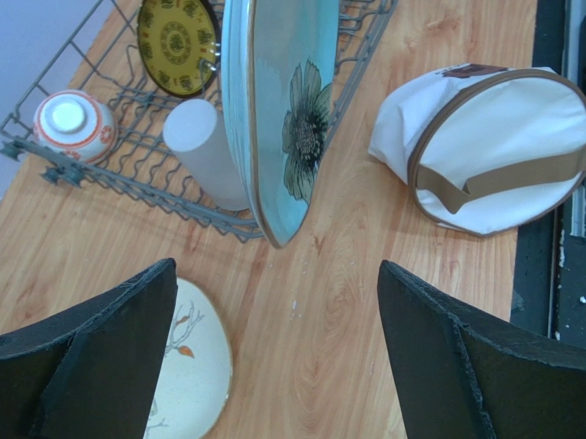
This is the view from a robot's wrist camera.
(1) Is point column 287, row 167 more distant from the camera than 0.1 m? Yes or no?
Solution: yes
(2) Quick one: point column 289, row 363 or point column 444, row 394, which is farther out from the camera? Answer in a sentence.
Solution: When point column 444, row 394 and point column 289, row 363 are compared by camera distance, the farther is point column 289, row 363.
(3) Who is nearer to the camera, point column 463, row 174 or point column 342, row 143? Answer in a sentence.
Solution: Depth-wise, of point column 463, row 174 and point column 342, row 143, the nearer is point column 463, row 174.
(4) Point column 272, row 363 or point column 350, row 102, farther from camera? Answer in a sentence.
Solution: Seen from the camera, of point column 272, row 363 and point column 350, row 102 the further one is point column 350, row 102.
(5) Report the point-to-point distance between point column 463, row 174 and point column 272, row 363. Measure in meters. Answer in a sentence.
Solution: The direct distance between point column 463, row 174 and point column 272, row 363 works out to 0.265 m.
